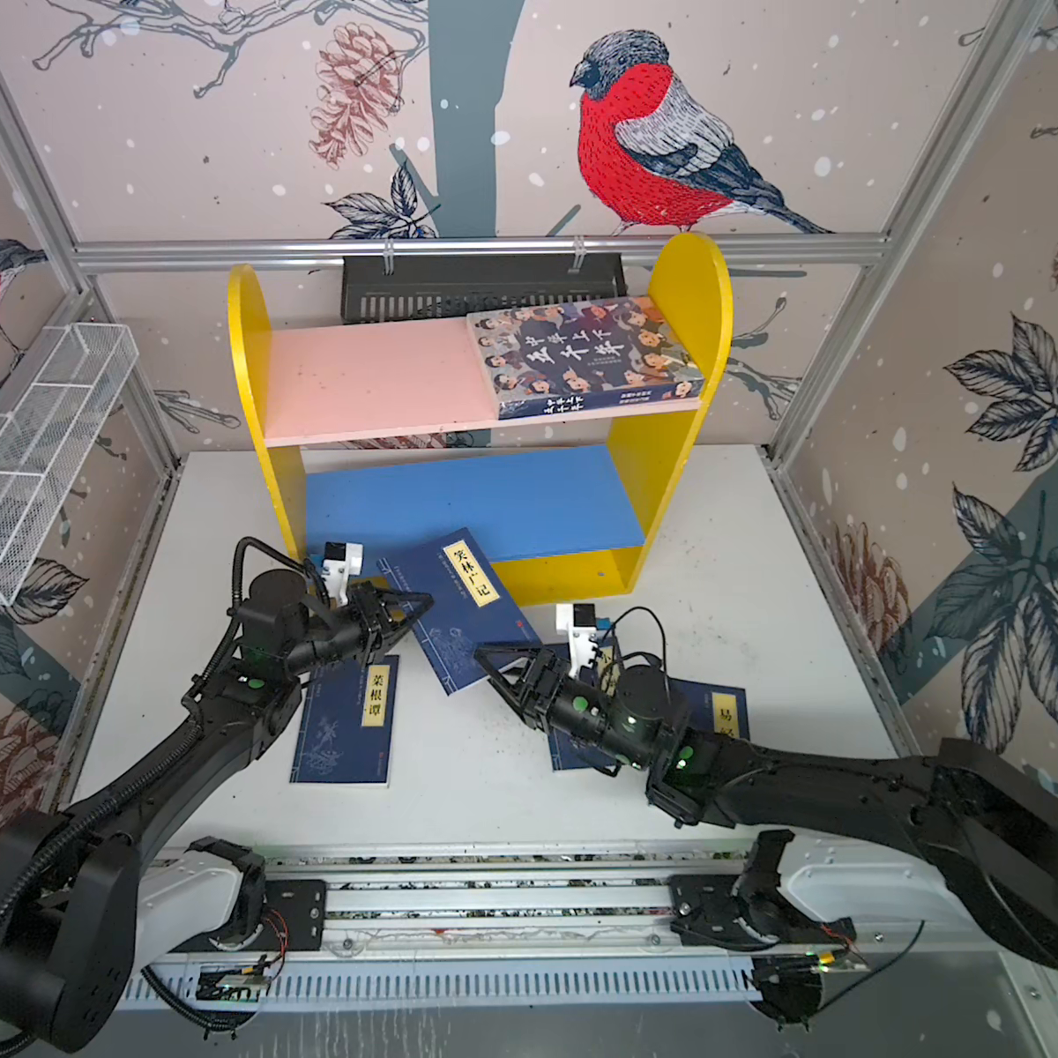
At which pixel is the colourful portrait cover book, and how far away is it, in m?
(597, 354), 0.734 m
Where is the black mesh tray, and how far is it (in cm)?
(416, 288), 96.2 cm
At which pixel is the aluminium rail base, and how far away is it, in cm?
(473, 925), 74.7 cm
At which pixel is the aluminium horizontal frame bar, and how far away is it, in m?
(95, 254), 0.919 m
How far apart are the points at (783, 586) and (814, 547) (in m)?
0.161
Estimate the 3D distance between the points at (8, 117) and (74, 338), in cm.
26.9
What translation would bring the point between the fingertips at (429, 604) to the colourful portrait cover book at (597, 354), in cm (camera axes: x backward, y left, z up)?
4.0, -19.3, 29.2
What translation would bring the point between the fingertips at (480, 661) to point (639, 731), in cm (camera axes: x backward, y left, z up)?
14.3, -14.1, -3.2
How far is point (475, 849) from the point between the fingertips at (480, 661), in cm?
25.9
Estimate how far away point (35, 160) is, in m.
0.837
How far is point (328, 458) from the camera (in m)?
1.233
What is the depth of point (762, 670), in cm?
94.9
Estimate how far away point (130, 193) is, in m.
0.893
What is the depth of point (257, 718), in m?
0.596
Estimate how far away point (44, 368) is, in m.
0.842
